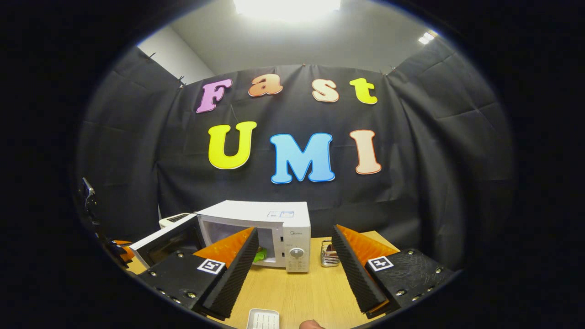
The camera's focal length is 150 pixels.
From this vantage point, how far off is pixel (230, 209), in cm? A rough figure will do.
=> 50 cm.
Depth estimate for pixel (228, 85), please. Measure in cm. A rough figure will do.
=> 86 cm.
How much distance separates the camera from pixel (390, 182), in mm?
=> 742 mm.
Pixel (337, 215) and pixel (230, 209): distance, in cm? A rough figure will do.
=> 56 cm.
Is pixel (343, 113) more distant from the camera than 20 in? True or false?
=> True.
